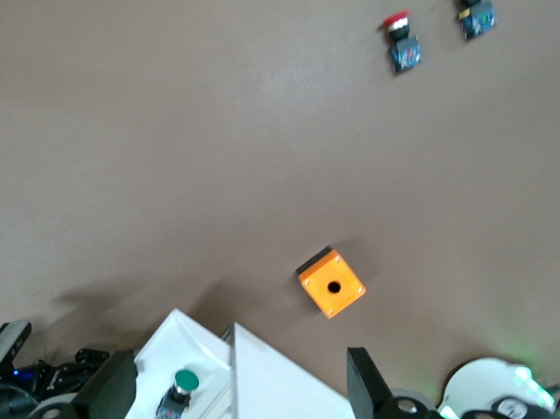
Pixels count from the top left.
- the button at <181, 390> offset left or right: Left 111 mm.
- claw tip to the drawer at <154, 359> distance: 426 mm.
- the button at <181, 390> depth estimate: 540 mm.
